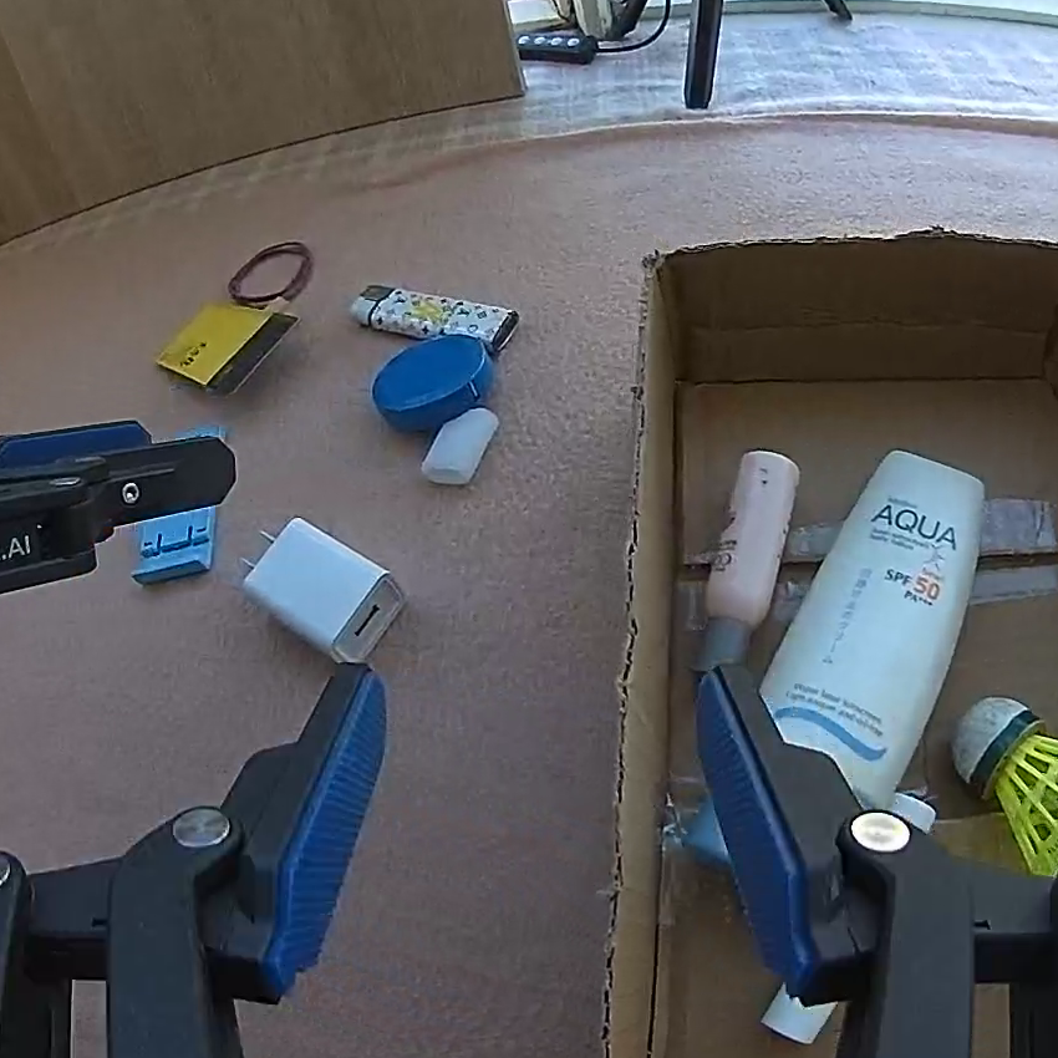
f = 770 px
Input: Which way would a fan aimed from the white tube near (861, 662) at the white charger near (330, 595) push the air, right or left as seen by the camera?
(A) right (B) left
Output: (B)
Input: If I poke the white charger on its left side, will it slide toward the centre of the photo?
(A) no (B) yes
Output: (B)
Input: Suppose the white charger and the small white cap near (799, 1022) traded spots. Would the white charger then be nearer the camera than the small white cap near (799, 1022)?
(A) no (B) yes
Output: (B)
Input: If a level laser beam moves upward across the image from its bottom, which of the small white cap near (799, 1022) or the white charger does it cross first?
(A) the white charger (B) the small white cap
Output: (B)
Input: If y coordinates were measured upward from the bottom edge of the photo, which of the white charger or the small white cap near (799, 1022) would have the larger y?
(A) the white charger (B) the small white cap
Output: (A)
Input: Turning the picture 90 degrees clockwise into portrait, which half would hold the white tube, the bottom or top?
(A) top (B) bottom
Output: (B)
